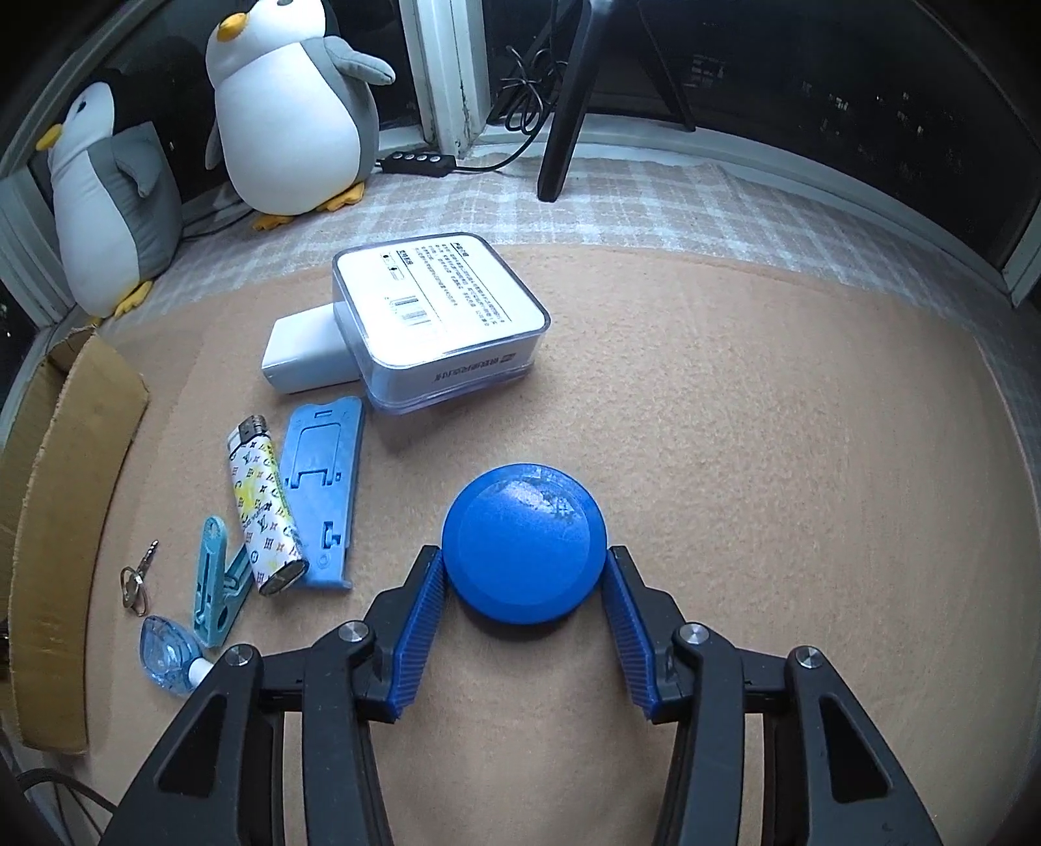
Prompt: To push the light blue clip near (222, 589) closer to the blue round disc, which way in the camera image should the gripper shove it, right or left?
Response: right

Prompt: Suppose something hits the blue round disc on the side opposite the patterned lighter. Does the blue round disc move left or right in the image?
Response: left

Prompt: Which way, left or right, should the robot turn its wrist to bring the patterned lighter to the middle of the picture?
Response: left

Prompt: Would a small pan to the right move the light blue clip closer to the edge of the picture?
Response: yes

